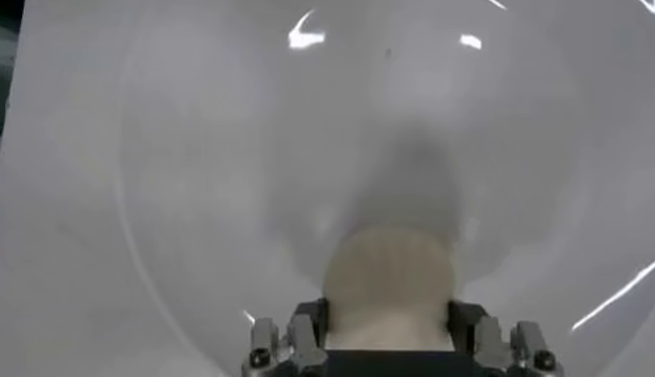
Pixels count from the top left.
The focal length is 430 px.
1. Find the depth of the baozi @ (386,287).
about 8.8 in
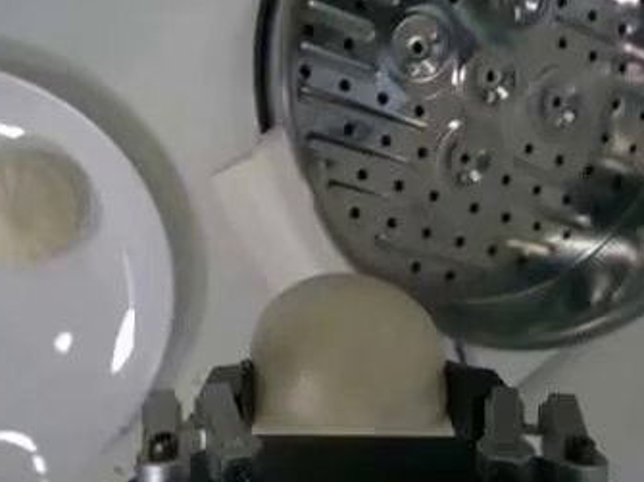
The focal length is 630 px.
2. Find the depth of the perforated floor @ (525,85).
about 15.5 in
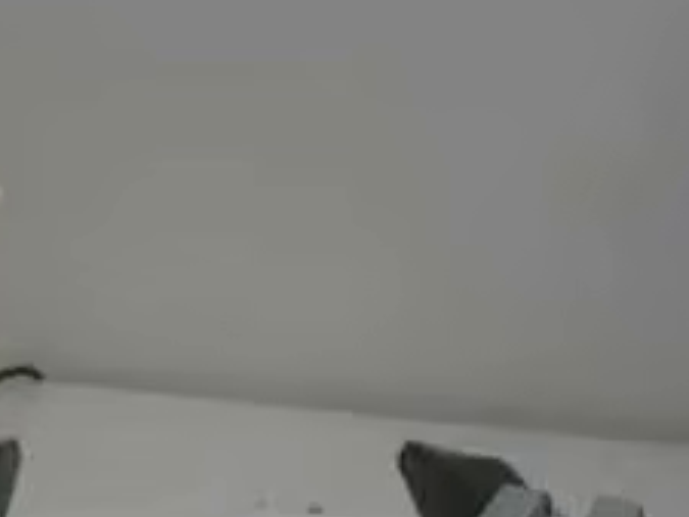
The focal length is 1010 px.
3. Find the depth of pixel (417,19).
about 25.0 in
